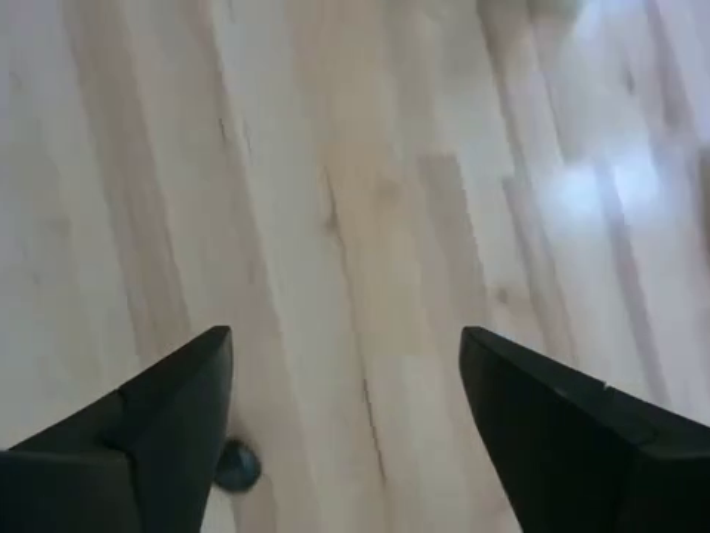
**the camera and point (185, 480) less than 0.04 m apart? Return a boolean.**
false

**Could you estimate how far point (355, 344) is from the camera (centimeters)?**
The camera is 27.5 cm from point (355, 344).

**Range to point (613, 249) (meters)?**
Around 0.350 m.

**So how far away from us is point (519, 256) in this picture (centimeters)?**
Estimated at 31.8 cm.

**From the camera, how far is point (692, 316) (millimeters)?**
It's roughly 377 mm from the lens.

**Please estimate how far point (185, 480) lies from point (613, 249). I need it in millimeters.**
Best guess: 348 mm.

